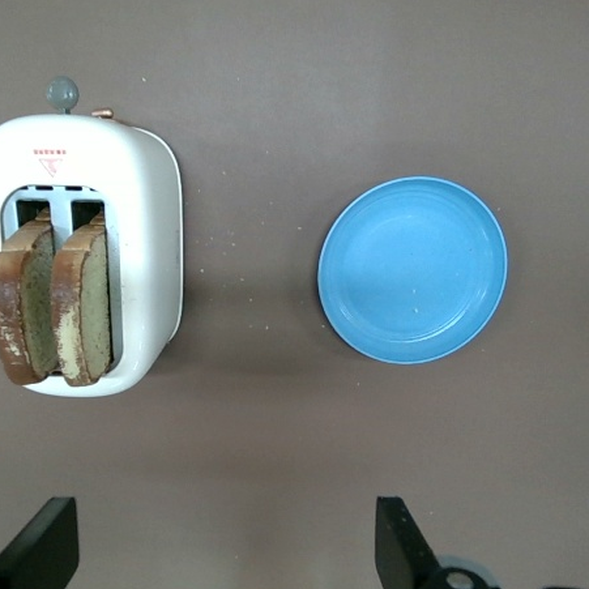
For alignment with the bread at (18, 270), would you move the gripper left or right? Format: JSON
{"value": "left"}
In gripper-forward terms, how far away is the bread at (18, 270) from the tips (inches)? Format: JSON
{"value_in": 6.7}
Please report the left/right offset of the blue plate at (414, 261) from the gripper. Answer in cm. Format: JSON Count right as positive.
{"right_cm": 17.6}
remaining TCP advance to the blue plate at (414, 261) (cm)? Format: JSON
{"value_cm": 39.2}
